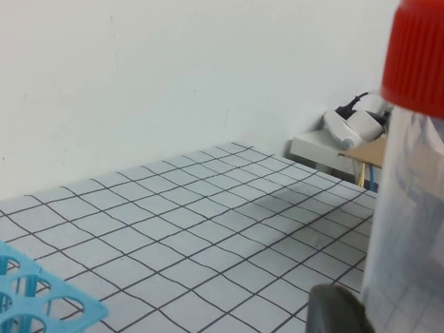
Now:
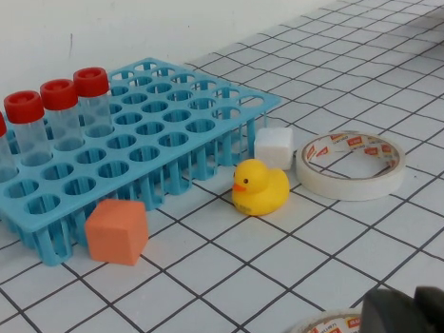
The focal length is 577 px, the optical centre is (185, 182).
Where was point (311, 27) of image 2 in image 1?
[152, 183]
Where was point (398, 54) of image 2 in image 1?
[247, 241]
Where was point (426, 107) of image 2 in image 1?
[280, 330]
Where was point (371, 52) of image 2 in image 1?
[217, 233]
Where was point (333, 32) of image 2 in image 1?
[176, 196]
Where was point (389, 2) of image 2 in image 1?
[235, 169]
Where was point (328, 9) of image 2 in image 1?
[172, 164]
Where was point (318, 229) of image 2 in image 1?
out of view
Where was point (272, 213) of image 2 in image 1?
out of view
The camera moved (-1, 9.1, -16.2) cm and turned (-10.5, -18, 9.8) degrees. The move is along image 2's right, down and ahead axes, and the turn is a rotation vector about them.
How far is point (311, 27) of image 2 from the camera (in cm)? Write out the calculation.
Match in image 1: (152, 183)
Lens distortion: small
Corrected for the turn = (152, 183) rotated by (10.5, 18, -9.8) degrees = (328, 64)
Disparity in y = 64 - 27 = 37 px
Pixels from centre = 64 - 182 = -118 px
Depth = (focal length * move down - pixels from centre * move ahead) / disparity = (577 * 9.1 - (-118) * (-16.2)) / 37 = (5250.7 - 1911.6) / 37 = 3339.1 / 37 = 90.2 cm
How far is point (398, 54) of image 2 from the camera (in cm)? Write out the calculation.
Match in image 1: (247, 241)
Lens distortion: small
Corrected for the turn = (247, 241) rotated by (10.5, 18, -9.8) degrees = (444, 106)
Disparity in y = 106 - 54 = 52 px
Pixels from centre = 106 - 182 = -76 px
Depth = (focal length * move down - pixels from centre * move ahead) / disparity = (577 * 9.1 - (-76) * (-16.2)) / 52 = (5250.7 - 1231.2) / 52 = 4019.5 / 52 = 77.3 cm
